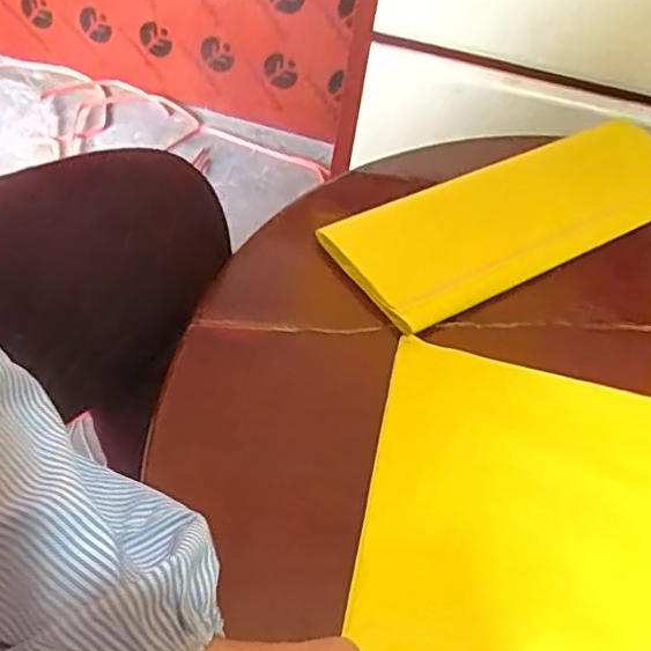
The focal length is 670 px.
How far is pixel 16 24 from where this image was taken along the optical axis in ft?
4.896

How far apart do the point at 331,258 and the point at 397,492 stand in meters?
0.196

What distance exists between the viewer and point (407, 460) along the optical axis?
415 millimetres

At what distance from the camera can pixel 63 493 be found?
282 millimetres

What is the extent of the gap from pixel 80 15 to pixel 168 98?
0.241m

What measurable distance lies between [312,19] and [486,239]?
0.890 meters

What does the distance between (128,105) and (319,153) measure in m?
0.449

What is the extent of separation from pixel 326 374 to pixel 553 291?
0.631 feet

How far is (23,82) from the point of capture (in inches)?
59.86

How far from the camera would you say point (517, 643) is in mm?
356

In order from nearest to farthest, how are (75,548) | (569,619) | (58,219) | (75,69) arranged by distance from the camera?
(75,548), (569,619), (58,219), (75,69)

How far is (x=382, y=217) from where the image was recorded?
0.559 meters

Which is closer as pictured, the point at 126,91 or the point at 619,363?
the point at 619,363

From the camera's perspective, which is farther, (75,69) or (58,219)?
(75,69)

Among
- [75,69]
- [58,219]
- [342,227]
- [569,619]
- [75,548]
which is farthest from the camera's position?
[75,69]

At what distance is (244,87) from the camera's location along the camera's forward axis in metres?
1.449

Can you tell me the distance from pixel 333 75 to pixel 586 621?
119.1cm

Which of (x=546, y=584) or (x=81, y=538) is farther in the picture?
(x=546, y=584)

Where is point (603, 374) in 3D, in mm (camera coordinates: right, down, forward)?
(191, 35, 480)

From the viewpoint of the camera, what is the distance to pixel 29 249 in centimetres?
45.9

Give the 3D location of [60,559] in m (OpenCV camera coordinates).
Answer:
(-0.111, 0.098, 0.265)

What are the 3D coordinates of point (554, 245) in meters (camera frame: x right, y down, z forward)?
(0.181, -0.061, 0.561)

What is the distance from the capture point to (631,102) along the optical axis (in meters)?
0.740
